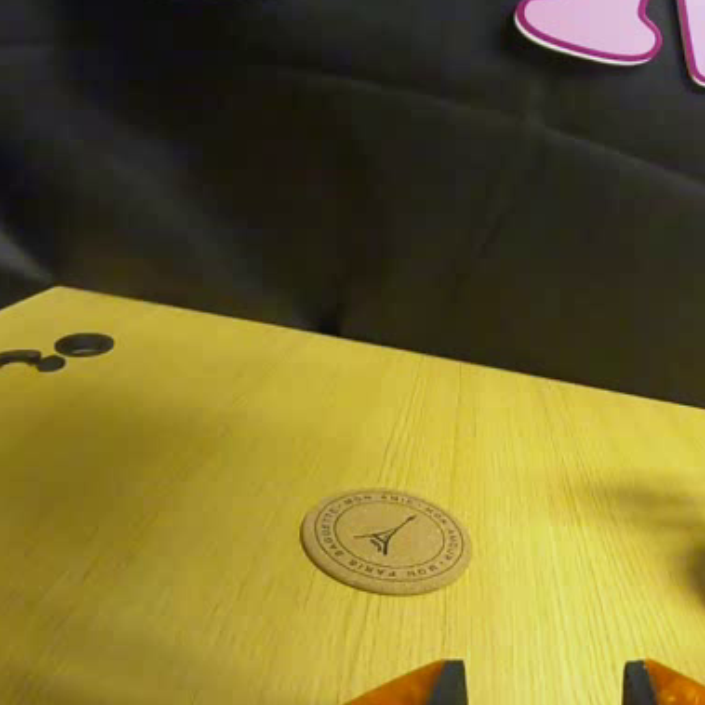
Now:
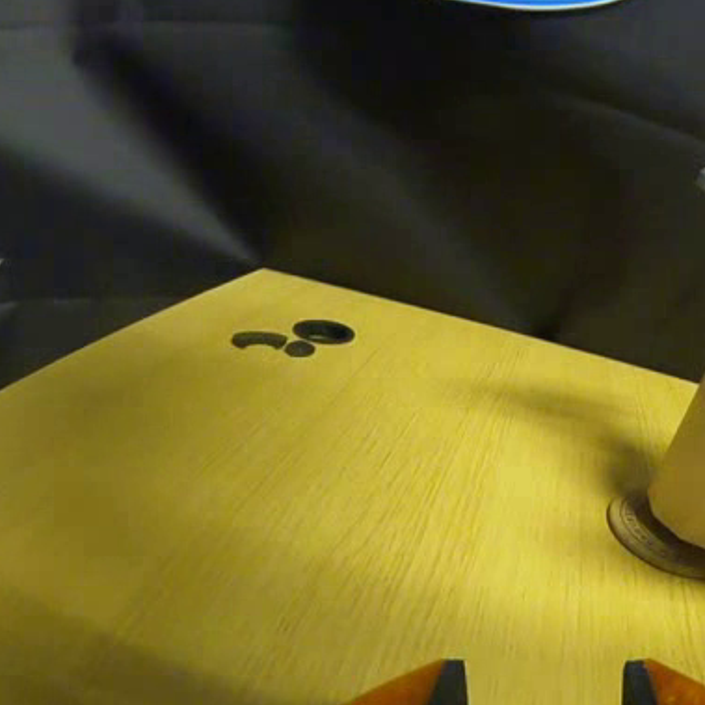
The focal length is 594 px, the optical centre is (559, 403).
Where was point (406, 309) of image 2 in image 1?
[184, 314]
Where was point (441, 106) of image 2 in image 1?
[188, 102]
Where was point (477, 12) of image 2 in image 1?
[216, 2]
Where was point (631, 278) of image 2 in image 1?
[398, 258]
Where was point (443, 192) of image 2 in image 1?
[199, 189]
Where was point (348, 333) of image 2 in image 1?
[109, 344]
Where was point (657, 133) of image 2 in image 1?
[403, 99]
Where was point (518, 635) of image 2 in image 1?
[157, 649]
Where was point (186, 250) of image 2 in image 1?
out of view
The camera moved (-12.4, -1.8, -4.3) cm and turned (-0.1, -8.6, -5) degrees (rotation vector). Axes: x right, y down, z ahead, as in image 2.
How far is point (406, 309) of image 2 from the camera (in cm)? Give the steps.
Same point in image 1: (184, 314)
Lens distortion: too large to triangulate
Depth ≈ 57.6 cm
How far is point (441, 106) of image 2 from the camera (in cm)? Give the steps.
Same point in image 1: (188, 102)
Lens distortion: too large to triangulate
Depth ≈ 44.6 cm
